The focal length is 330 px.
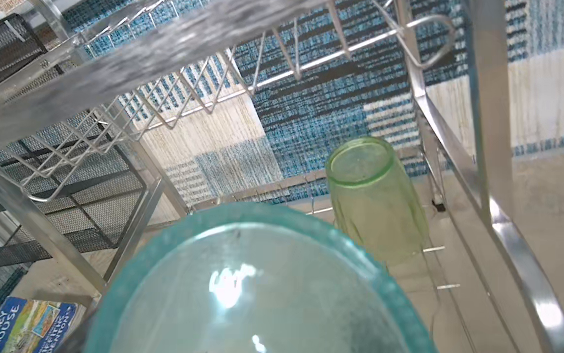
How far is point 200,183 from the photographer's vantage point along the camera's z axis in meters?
0.56

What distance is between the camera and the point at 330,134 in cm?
48.9

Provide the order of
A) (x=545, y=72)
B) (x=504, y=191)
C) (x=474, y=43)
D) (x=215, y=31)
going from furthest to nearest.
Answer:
(x=545, y=72)
(x=504, y=191)
(x=474, y=43)
(x=215, y=31)

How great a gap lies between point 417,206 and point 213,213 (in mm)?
287

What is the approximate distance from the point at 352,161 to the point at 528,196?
0.22 metres

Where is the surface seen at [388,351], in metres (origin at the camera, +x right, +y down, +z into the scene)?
(0.020, 0.031, 0.071)

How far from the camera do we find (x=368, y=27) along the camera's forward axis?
0.40 m

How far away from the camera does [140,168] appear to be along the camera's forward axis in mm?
535

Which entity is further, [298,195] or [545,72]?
[298,195]

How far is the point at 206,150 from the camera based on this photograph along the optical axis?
52.2 centimetres

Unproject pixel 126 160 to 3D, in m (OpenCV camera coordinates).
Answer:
(-0.256, -0.024, 0.511)

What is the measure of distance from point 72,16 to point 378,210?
1.444 ft

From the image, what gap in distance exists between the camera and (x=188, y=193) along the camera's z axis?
578 mm

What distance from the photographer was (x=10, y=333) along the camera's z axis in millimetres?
484

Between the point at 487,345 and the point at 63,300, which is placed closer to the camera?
the point at 487,345

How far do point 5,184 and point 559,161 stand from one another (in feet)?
1.80

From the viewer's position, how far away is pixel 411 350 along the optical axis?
6.9 cm

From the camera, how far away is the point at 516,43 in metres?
0.40

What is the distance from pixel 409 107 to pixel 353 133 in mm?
77

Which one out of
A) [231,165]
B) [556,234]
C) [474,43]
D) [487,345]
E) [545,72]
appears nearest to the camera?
[474,43]

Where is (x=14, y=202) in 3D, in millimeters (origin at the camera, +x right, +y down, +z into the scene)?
(-198, 19, 222)

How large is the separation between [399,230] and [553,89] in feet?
0.91

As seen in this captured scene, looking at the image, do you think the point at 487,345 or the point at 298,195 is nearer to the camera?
the point at 487,345
